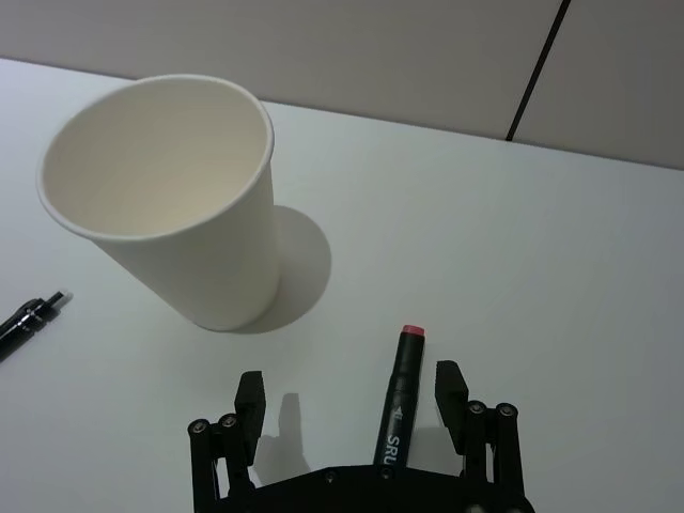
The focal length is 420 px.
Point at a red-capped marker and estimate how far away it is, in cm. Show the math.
Position in the image: (401, 410)
Opposite edges: (387, 394), (416, 399)
Size in the image = sqrt((416 - 387)^2 + (399 - 394)^2) = 29 px
Actual size: about 1.5 cm
Distance from the camera = focal length * actual size / size in the image = 420 * 1.5 / 29 = 21.7 cm
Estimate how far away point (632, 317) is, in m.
0.24
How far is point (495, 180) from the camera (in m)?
0.29
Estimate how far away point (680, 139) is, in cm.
27.1
